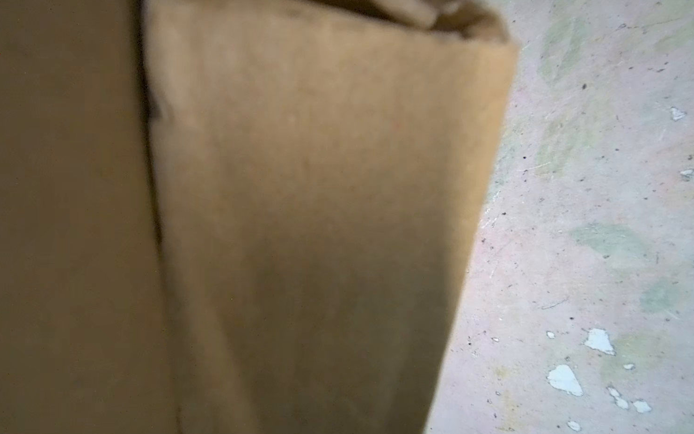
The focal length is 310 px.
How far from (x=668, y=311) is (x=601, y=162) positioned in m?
0.090

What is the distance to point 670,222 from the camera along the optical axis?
0.691 ft

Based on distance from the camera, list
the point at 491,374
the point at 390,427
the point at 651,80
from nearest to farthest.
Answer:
1. the point at 390,427
2. the point at 651,80
3. the point at 491,374

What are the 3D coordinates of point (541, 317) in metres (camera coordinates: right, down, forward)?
(0.139, 0.070, 0.247)

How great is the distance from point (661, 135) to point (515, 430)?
21.1 cm

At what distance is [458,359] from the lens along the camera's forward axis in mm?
282

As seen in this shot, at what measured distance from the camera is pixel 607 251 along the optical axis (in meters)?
0.226

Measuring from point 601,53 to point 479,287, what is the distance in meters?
0.156

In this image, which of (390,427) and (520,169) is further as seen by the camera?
(520,169)

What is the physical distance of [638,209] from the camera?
21.8cm

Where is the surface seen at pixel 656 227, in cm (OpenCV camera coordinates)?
(17.7, 0.8, 21.4)

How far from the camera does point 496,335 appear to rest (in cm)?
26.4

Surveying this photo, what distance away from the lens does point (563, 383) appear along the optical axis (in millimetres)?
241

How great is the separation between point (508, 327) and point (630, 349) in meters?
0.065

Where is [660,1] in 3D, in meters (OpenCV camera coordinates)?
(0.164, -0.105, 0.211)

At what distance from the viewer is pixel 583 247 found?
232 mm

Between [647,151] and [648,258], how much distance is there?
2.30 inches

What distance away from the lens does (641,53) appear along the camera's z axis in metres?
0.215

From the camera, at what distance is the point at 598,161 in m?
0.227

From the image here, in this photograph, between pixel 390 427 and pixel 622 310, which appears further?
pixel 622 310

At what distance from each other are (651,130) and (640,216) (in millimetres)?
45

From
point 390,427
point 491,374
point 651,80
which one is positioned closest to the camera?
point 390,427
